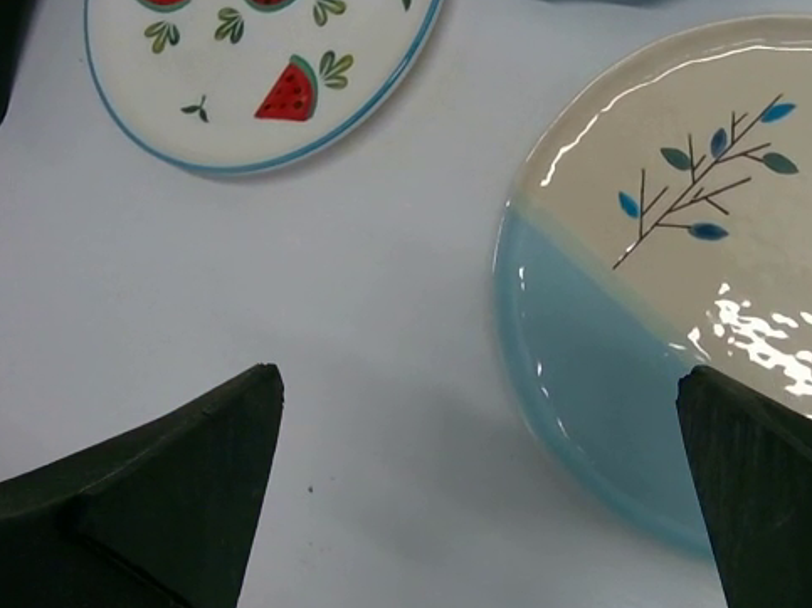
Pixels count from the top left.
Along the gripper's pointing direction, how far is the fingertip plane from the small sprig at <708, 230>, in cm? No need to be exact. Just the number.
10

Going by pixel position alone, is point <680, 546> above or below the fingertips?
below

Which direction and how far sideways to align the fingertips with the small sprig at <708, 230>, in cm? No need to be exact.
right: 9

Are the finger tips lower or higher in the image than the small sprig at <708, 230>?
lower

